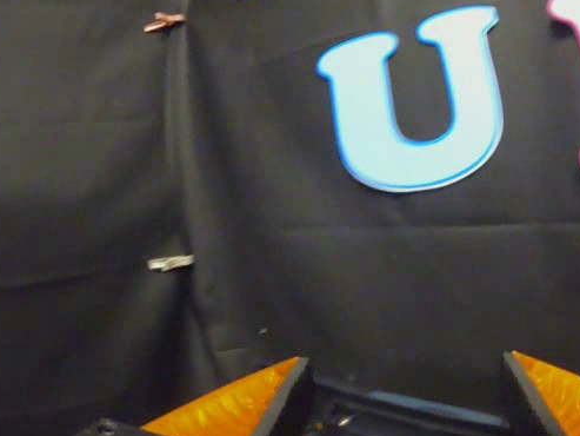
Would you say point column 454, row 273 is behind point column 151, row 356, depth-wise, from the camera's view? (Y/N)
N
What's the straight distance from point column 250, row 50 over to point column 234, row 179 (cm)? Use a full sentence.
As the crow flies, point column 250, row 50 to point column 234, row 179 is 33.2 cm.
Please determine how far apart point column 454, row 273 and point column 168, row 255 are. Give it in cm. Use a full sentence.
From point column 454, row 273 to point column 168, row 255 it is 67.8 cm.
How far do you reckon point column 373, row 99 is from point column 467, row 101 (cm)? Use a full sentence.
The 3D distance between point column 373, row 99 and point column 467, row 101 comes to 16.4 cm.
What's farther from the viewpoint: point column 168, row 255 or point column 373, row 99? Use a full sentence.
Of point column 168, row 255 and point column 373, row 99, the more distant from the viewpoint is point column 168, row 255.
